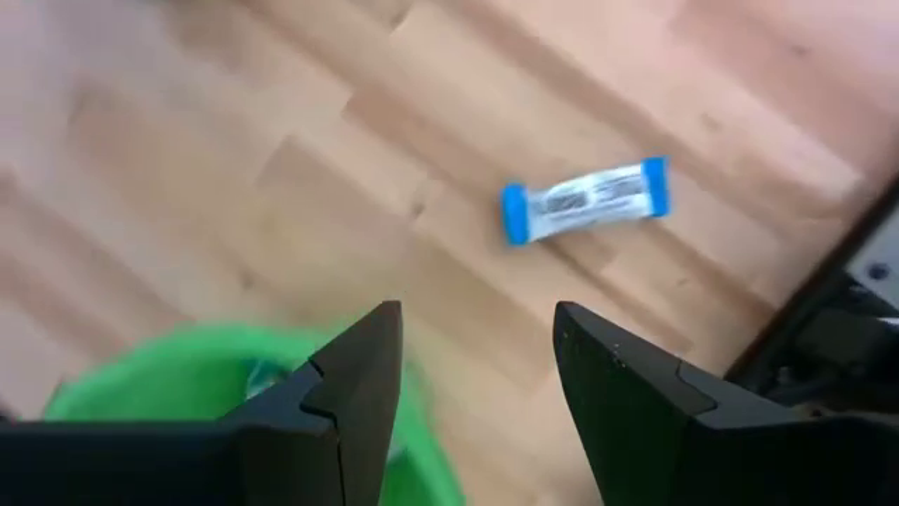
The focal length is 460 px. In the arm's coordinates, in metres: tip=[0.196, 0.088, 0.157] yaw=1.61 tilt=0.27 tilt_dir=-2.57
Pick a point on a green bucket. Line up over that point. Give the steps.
Green bucket: at (114, 392)
Going straight down, the gripper lands at: (504, 245)
Error right in the image ≈ -0.136 m
Error up in the image ≈ -0.039 m
Image right, in the arm's axes = (cos(yaw), sin(yaw)) = (cos(1.61), sin(1.61)) = (-0.039, 0.999)
Image up, in the arm's axes = (-sin(yaw), cos(yaw)) = (-0.999, -0.039)
Move = error right × image right + error up × image up = -0.136 × (-0.039, 0.999) + (-0.039) × (-0.999, -0.039) = (0.044, -0.134) m
New position = tip + move = (0.196, 0.088) + (0.044, -0.134) = (0.240, -0.046) m
Length of the move = √(0.044² + (-0.134)²) = 0.141 m
Lined up before moving (within 0.02 m)? 0.141 ≥ 0.02, so no
